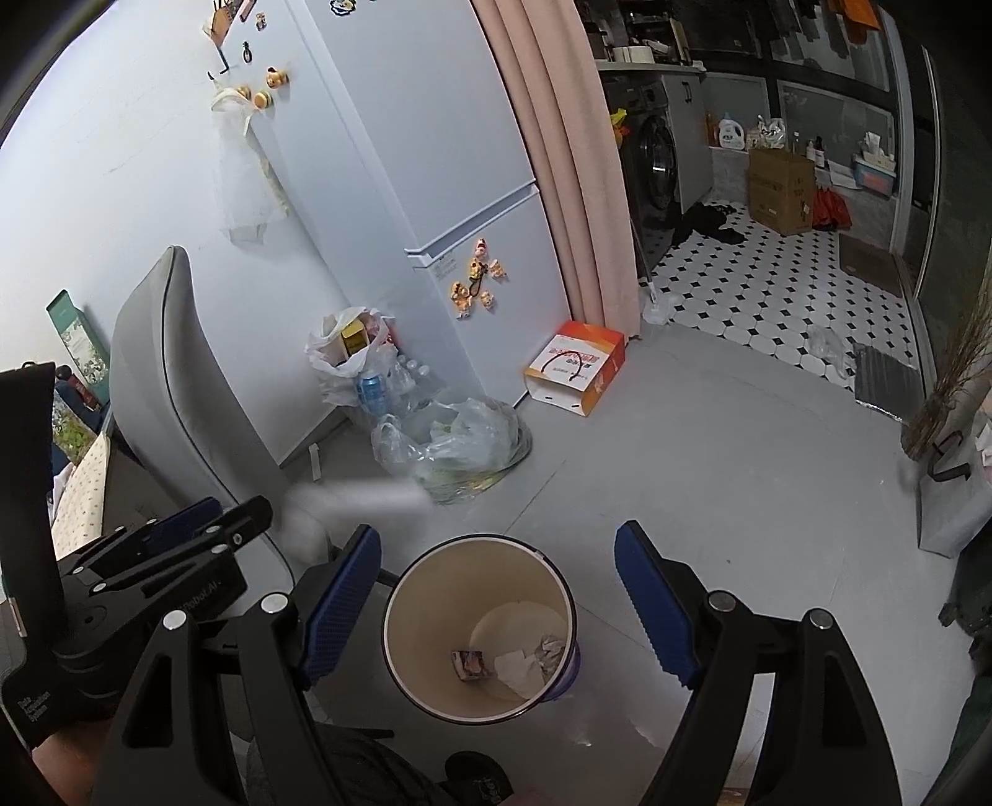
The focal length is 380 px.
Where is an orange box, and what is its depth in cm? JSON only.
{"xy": [573, 371], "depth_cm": 104.5}
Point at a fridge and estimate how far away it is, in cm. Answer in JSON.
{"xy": [390, 141], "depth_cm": 55.8}
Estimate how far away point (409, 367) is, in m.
1.095
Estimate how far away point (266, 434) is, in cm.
116.1
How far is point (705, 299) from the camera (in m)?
1.249
